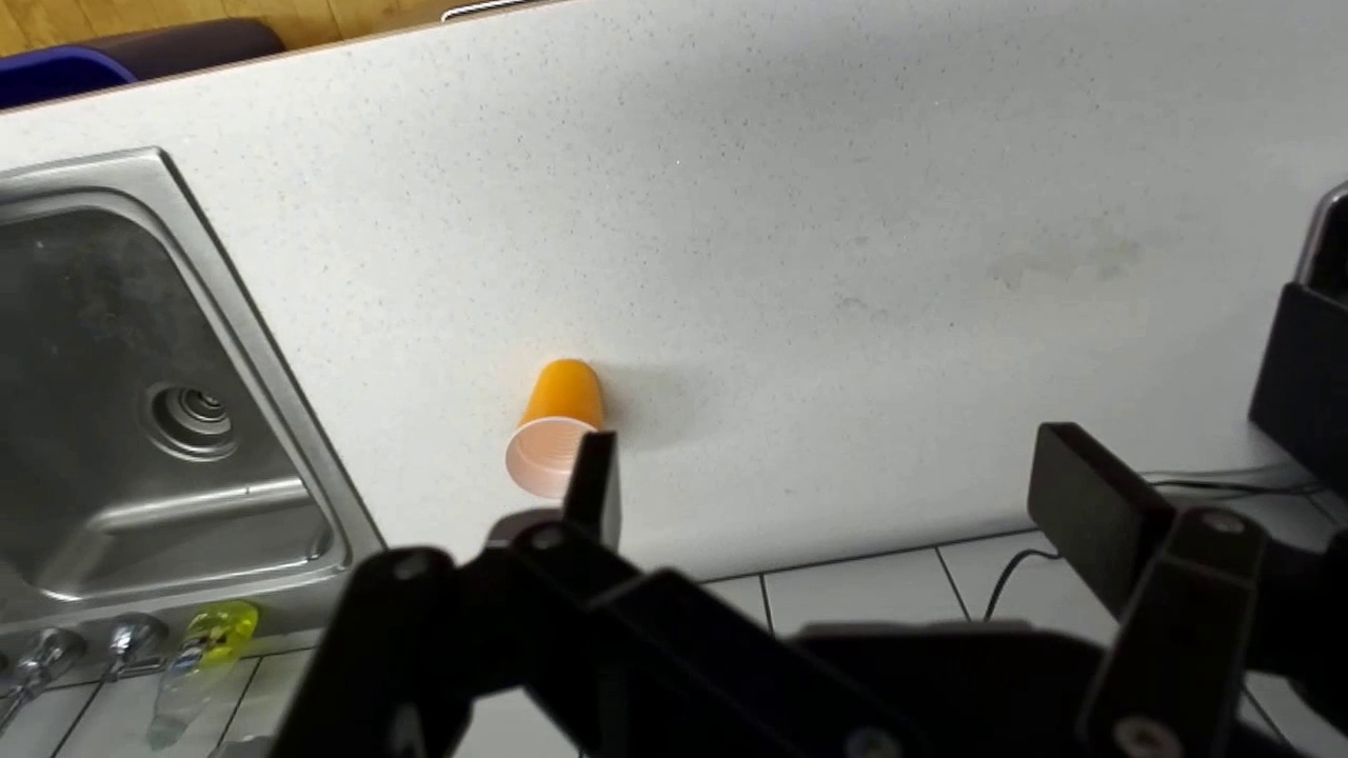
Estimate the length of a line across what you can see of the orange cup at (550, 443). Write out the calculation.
Real size: about 12.9 cm
Endpoints: (529, 492), (587, 364)
Apparent size = sqrt((587 - 529)^2 + (492 - 364)^2) = 141 px
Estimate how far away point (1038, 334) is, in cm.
73.3
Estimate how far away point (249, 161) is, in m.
0.611
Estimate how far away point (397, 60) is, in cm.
57.6
